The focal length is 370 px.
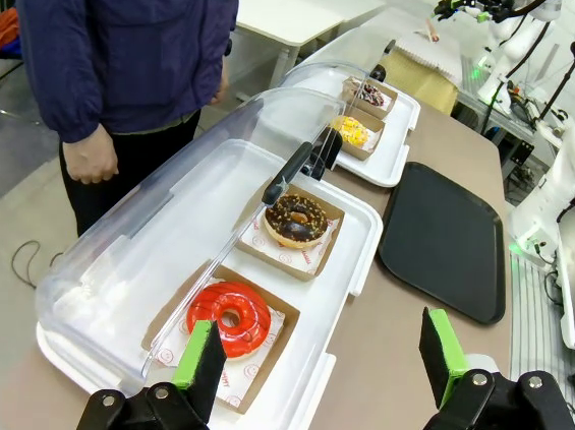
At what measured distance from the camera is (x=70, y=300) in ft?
1.19

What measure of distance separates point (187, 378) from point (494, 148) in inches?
44.88

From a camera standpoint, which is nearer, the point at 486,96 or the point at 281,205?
the point at 281,205

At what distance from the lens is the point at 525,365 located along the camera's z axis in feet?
2.19

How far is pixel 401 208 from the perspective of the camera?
0.66 m

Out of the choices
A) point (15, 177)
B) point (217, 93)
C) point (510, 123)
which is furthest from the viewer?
point (510, 123)

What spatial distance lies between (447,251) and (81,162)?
655mm

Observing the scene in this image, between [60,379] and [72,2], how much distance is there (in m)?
0.46

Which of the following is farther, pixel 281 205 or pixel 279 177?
pixel 281 205

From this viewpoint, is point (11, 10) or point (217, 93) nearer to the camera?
point (217, 93)

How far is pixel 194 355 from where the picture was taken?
11.5 cm

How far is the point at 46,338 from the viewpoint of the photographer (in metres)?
0.32

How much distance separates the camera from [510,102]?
171.2 cm

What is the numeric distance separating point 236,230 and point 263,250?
47 mm

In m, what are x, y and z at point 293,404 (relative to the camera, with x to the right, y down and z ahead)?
(0.006, 0.206, 0.365)

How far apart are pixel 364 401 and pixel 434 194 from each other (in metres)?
0.47

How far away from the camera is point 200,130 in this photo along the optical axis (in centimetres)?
190.9

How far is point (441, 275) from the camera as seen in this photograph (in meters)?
0.58

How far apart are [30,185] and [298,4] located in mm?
1472

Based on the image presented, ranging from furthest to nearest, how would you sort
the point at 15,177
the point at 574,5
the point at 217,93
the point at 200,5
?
1. the point at 574,5
2. the point at 15,177
3. the point at 217,93
4. the point at 200,5

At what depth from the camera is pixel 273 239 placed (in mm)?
523

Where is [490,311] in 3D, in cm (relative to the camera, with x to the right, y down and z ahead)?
(34.7, 16.7, 55.3)

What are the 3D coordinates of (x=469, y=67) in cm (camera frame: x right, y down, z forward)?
(117.1, -95.0, 204.6)
